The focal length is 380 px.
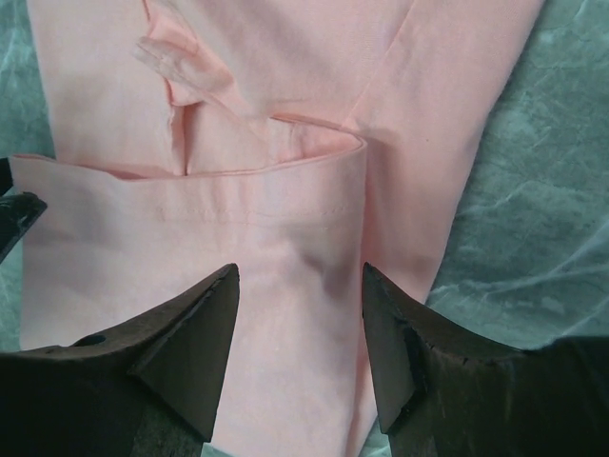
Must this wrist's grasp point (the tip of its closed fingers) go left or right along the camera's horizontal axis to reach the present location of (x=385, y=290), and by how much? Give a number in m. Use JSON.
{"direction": "right", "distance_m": 0.027}

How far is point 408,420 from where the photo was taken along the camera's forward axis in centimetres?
7.5

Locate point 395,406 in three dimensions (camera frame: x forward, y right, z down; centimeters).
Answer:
(8.6, 1.9, 4.2)

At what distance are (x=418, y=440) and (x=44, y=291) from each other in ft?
0.990

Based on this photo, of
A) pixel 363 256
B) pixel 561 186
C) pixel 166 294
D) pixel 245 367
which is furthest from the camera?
pixel 166 294

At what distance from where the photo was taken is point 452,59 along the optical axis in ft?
0.434

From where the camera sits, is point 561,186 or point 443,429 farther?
point 561,186

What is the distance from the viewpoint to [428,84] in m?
0.138

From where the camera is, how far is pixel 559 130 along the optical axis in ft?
0.429

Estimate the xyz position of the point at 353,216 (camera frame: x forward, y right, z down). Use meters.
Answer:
(0.151, 0.017, -0.004)

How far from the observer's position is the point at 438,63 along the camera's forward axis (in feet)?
0.441

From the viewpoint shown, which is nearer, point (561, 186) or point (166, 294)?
point (561, 186)

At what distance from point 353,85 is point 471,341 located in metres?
0.108

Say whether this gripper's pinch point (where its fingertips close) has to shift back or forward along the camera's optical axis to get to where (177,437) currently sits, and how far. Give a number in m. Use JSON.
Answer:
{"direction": "back", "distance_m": 0.065}

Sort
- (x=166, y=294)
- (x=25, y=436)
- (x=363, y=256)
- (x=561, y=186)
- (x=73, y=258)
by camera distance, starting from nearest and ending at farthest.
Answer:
1. (x=25, y=436)
2. (x=561, y=186)
3. (x=363, y=256)
4. (x=166, y=294)
5. (x=73, y=258)

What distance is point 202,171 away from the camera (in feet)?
0.656

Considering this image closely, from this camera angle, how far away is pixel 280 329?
0.185 metres

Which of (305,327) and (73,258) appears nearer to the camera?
(305,327)

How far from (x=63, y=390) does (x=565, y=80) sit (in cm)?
15.8

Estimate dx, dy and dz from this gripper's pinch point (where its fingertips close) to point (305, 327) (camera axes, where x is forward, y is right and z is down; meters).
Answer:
(0.026, 0.002, 0.028)

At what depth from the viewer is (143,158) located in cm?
21.5

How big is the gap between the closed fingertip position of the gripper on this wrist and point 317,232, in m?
0.019

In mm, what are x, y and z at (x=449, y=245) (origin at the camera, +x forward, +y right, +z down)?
(161, 59, 8)

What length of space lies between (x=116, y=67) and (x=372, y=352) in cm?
19.6

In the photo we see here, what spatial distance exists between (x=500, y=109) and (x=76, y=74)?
227mm

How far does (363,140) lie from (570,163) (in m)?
0.075

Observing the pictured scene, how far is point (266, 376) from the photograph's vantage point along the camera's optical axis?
19.9cm
